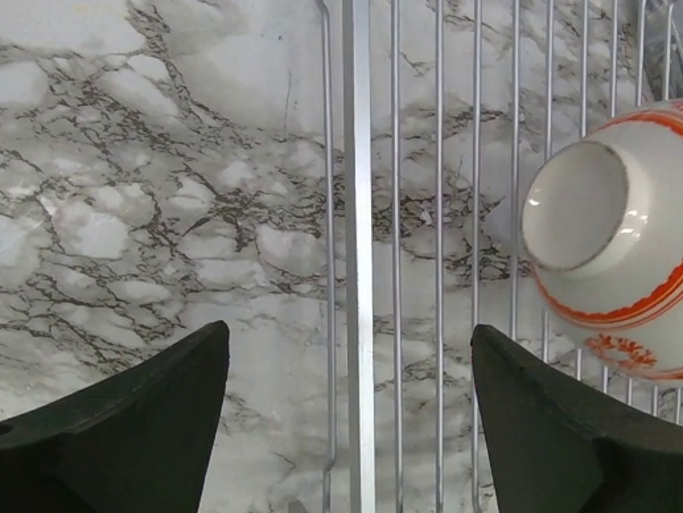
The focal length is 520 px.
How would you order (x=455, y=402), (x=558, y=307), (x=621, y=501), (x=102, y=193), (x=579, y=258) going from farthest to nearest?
(x=455, y=402) → (x=102, y=193) → (x=558, y=307) → (x=579, y=258) → (x=621, y=501)

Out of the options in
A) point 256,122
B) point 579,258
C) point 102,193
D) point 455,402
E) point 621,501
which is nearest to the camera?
point 621,501

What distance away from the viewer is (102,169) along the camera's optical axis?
0.244 metres

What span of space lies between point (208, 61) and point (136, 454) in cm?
21.2

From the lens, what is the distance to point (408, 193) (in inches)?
11.84

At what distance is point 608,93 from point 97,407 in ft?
1.237

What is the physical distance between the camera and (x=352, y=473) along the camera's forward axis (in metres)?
0.194

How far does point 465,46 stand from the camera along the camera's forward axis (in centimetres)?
31.1

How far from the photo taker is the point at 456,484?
32.1 cm

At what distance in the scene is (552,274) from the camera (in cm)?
18.4

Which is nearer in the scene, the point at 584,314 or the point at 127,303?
the point at 584,314

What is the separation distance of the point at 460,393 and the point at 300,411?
10.4cm

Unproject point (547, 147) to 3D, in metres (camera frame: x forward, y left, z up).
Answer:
(0.328, -0.133, 0.071)

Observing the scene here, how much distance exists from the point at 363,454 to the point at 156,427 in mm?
108

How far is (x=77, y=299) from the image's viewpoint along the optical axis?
242 mm

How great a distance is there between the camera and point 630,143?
0.171 meters

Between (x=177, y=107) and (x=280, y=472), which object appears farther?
(x=280, y=472)

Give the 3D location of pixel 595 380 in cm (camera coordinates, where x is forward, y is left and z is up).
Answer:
(36.0, -18.4, -8.9)

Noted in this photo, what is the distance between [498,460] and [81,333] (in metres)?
0.201

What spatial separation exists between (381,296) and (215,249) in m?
0.096

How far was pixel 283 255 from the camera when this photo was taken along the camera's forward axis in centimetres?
27.5

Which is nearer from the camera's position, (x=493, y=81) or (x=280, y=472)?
(x=280, y=472)

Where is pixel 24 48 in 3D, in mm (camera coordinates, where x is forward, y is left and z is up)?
(231, 136, 89)
